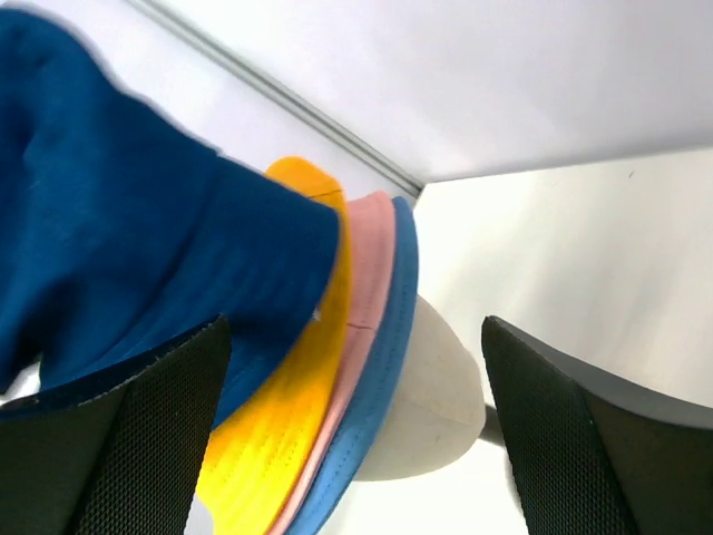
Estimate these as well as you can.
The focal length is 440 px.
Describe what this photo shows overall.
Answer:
Several colourful fabric items, in navy, yellow, pink and blue, are layered together over a pale rounded support. Two dark gripper fingers reach in from the bottom of the view, and the surroundings are plain and white.
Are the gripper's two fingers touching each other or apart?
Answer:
The two fingers are apart, with a wide gap between them.
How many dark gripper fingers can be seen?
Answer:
Two
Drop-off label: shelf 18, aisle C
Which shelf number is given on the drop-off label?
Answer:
Shelf 18
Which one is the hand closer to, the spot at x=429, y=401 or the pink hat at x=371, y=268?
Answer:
My pick is the pink hat.
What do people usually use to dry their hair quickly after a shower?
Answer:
A hair dryer
